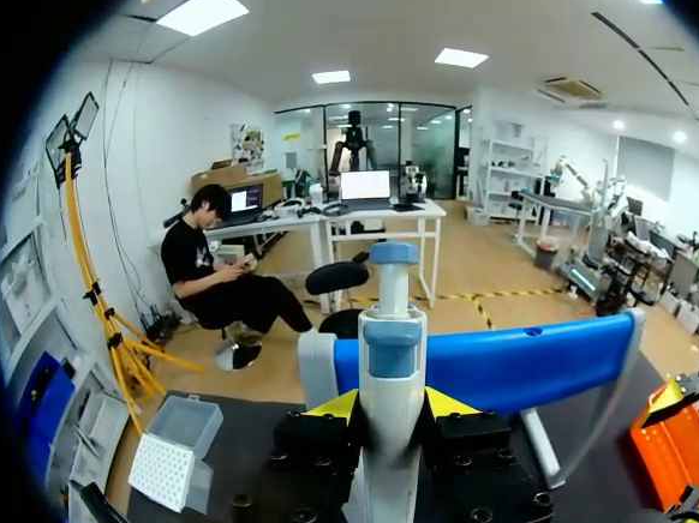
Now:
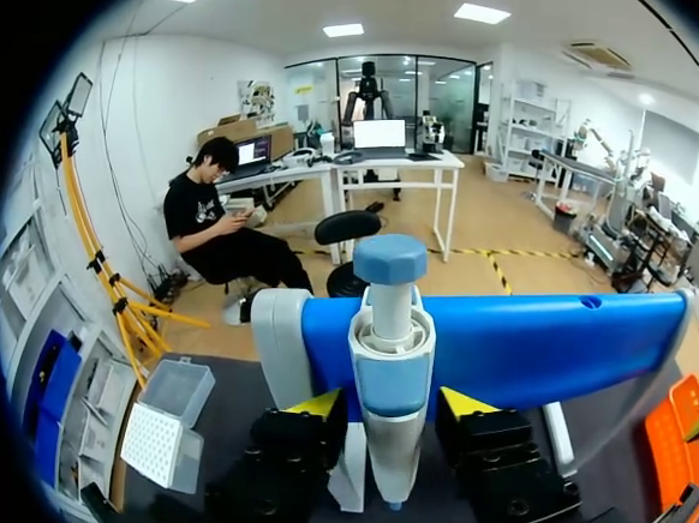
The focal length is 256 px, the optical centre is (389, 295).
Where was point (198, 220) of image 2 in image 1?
[197, 265]
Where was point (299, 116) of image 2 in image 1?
[287, 164]
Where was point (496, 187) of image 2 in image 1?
[478, 231]
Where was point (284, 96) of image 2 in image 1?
[273, 143]
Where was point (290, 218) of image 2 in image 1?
[279, 268]
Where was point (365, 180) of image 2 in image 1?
[352, 231]
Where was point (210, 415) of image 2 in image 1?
[219, 450]
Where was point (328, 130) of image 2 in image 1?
[315, 179]
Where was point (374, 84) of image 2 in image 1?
[359, 134]
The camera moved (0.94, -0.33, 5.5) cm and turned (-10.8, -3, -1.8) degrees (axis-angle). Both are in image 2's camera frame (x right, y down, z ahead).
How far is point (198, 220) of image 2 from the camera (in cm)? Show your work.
Match in image 1: (197, 265)
Lens distortion: too large to triangulate
Depth ≈ 93.1 cm
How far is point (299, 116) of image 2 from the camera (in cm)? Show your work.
Match in image 1: (287, 164)
Lens distortion: too large to triangulate
Depth ≈ 400.5 cm
